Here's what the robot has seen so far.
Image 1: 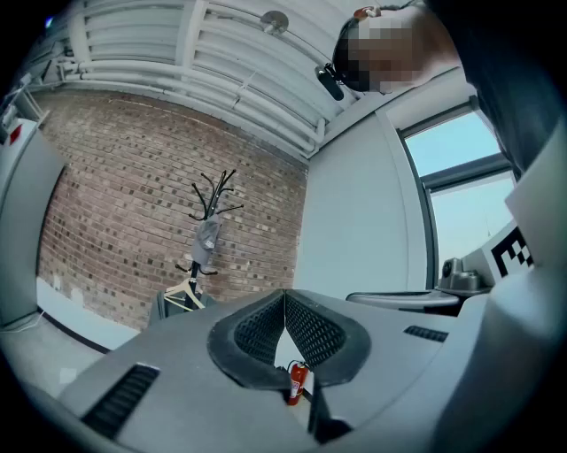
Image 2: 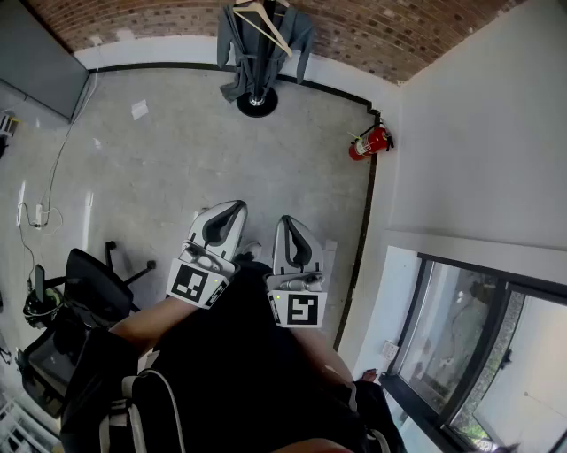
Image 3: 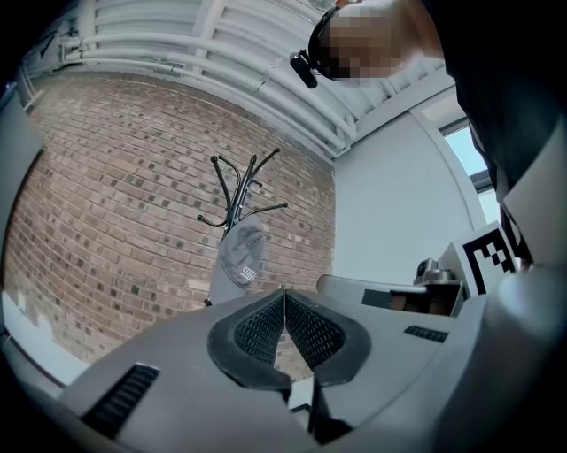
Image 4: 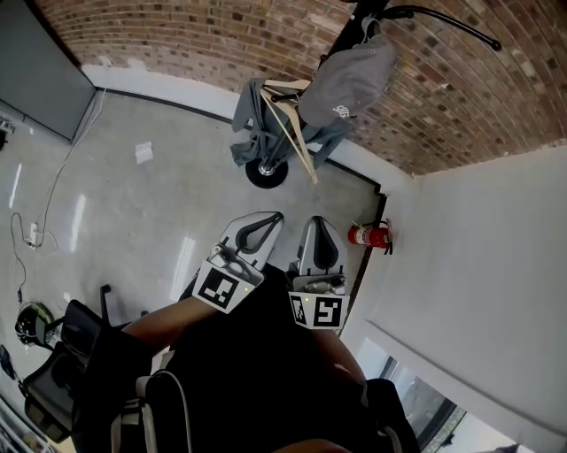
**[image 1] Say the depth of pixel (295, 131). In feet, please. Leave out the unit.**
4.8

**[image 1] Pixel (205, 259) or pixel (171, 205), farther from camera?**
pixel (171, 205)

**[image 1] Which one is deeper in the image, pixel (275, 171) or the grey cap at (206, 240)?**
pixel (275, 171)

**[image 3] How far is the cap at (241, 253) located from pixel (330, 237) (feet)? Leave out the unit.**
3.5

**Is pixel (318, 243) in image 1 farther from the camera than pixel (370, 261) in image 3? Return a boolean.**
True

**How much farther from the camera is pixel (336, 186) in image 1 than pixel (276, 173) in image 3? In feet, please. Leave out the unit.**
1.0

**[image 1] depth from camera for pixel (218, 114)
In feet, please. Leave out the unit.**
3.9

